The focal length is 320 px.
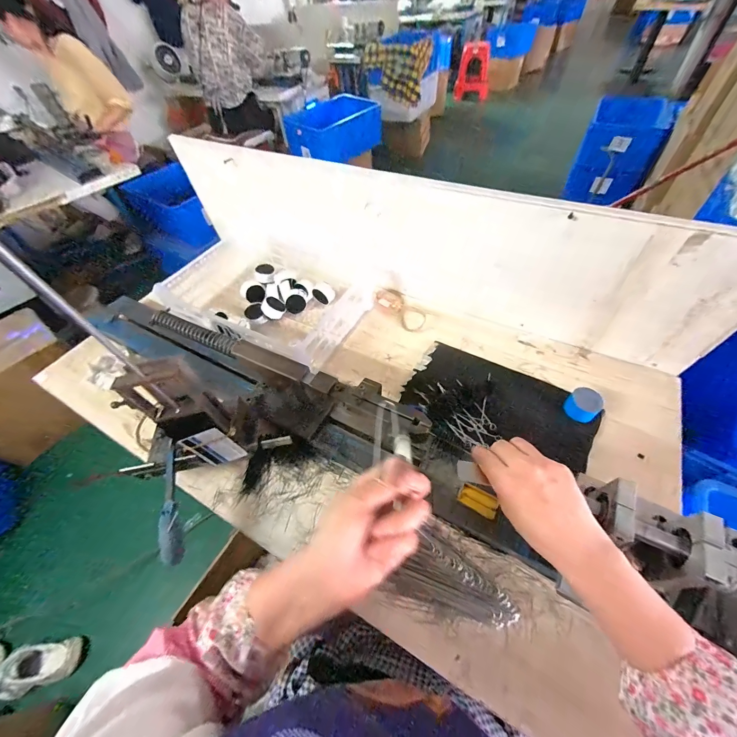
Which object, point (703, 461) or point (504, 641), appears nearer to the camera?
point (504, 641)

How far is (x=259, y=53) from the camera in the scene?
1.791 m

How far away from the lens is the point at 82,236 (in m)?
1.840

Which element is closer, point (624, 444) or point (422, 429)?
point (422, 429)

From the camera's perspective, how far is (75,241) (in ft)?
6.081

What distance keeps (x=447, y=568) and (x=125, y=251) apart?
2771mm

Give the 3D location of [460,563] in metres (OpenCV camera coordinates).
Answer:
(0.121, 0.259, 0.419)

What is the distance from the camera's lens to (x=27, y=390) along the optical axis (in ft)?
4.323

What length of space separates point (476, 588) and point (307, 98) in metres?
2.759

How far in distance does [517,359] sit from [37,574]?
1499mm

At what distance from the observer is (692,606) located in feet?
1.130

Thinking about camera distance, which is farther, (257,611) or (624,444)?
(624,444)

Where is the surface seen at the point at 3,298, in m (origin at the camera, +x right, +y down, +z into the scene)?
(-1.585, -0.303, 1.373)

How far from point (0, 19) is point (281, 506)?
6.617 feet

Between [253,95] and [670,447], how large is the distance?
8.505 feet

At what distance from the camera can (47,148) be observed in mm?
1384

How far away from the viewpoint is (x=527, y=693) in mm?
364

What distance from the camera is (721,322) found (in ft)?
1.623

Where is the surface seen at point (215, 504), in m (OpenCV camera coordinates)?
(-0.246, 0.220, 0.510)

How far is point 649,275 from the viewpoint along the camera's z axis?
1.628 ft

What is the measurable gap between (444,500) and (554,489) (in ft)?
0.706

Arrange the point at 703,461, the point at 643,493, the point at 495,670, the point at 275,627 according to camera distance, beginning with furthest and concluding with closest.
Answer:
the point at 703,461
the point at 643,493
the point at 495,670
the point at 275,627

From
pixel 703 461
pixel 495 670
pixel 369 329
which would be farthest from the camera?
pixel 703 461
